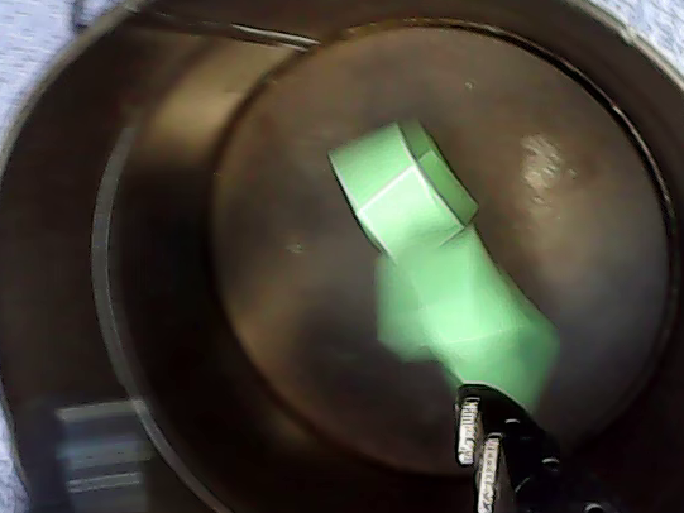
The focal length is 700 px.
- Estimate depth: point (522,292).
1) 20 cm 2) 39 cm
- 1
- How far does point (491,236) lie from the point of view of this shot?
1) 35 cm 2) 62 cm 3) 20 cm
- 3
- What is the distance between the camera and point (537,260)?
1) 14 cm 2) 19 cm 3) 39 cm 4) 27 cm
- 2
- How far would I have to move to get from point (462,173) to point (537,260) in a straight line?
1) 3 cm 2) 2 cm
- 1
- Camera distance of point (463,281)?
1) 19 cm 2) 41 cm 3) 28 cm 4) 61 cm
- 1
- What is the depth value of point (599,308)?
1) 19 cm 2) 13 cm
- 1
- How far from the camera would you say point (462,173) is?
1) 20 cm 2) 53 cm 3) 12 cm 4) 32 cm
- 1
